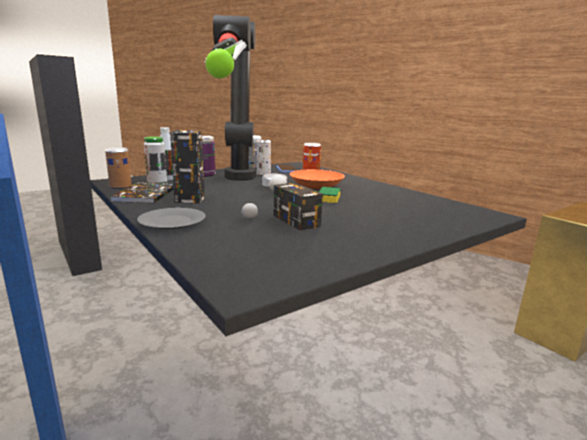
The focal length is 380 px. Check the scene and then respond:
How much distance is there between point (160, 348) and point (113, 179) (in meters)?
1.088

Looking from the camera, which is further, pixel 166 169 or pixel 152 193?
pixel 166 169

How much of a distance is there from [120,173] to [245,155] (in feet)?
1.383

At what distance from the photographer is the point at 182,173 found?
41.13 inches

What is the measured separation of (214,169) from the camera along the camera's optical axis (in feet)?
4.709

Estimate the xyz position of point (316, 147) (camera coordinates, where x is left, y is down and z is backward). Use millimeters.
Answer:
(-96, -301, -1569)

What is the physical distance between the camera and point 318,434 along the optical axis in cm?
147.2

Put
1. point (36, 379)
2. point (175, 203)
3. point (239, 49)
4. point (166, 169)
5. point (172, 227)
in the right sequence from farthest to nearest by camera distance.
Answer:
1. point (166, 169)
2. point (175, 203)
3. point (239, 49)
4. point (172, 227)
5. point (36, 379)

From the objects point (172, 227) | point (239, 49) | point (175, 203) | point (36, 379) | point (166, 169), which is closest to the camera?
point (36, 379)

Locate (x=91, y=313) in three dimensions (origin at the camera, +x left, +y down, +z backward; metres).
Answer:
(1.179, 0.548, -2.217)

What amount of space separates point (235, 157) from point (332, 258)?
0.759 m

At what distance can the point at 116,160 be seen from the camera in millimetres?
1173

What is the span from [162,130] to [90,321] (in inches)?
55.05

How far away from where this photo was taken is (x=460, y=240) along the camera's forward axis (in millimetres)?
857

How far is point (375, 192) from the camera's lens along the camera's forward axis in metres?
1.264

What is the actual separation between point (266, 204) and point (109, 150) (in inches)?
20.53

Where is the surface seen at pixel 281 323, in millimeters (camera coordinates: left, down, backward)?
(71, 594, -2191)

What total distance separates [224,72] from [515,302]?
8.019 ft

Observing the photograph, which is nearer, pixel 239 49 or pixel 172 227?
pixel 172 227

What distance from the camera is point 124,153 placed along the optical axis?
46.57 inches

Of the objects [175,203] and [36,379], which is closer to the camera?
[36,379]

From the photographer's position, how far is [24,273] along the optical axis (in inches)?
14.08

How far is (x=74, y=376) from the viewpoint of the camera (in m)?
1.730
